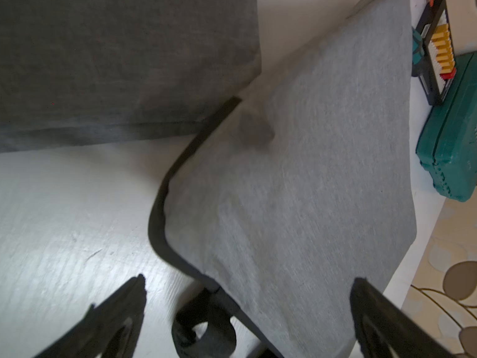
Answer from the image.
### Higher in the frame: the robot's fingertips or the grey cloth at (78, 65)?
The grey cloth at (78, 65) is higher in the frame.

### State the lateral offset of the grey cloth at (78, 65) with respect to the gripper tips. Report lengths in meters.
Best guess: 0.070 m left.

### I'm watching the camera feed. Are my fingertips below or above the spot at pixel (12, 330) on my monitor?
In the camera image, the fingertips are above the spot at pixel (12, 330).

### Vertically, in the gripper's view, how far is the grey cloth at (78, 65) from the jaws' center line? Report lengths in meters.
0.086 m up in the tool frame.

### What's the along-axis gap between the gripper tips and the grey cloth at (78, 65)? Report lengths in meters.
That'd be 0.032 m.

